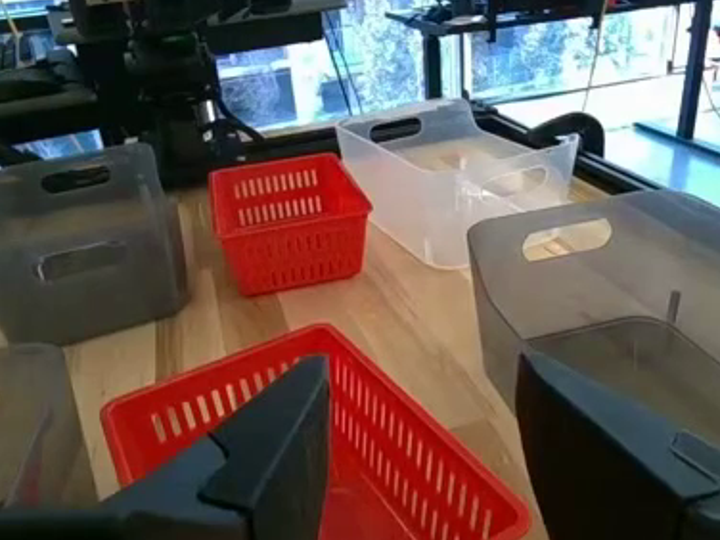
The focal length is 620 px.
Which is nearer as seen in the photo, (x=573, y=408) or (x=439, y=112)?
(x=573, y=408)

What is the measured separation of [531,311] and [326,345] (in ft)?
0.448

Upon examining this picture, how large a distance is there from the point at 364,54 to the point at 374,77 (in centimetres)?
13.6

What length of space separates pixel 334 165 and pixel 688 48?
10.991 ft

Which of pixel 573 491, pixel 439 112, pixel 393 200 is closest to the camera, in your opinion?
pixel 573 491

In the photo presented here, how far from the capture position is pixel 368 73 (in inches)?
137.58

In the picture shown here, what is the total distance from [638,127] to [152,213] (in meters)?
3.627

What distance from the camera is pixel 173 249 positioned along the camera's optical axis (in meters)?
0.427

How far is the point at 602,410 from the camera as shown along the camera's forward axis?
0.266 ft

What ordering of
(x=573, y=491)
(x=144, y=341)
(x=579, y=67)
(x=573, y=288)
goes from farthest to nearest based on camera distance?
(x=579, y=67) > (x=144, y=341) > (x=573, y=288) > (x=573, y=491)

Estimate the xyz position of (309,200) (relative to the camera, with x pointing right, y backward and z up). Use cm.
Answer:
(-4.7, -58.1, 6.5)

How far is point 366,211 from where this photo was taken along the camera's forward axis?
17.92 inches

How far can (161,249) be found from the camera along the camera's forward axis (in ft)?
1.373

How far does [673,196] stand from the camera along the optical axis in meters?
0.345

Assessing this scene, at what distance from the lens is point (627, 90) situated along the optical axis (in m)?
3.549

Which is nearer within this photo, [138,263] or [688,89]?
[138,263]

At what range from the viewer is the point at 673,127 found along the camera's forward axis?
3425 millimetres

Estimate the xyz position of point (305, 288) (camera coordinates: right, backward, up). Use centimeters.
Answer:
(-4.0, -46.4, -1.3)

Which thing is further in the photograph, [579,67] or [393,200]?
[579,67]

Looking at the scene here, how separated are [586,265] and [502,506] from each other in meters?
0.198

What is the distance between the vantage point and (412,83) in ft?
11.619

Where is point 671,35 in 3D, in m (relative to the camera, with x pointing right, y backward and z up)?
(1.750, -3.465, 1.320)

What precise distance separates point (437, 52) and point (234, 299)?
8.413 feet
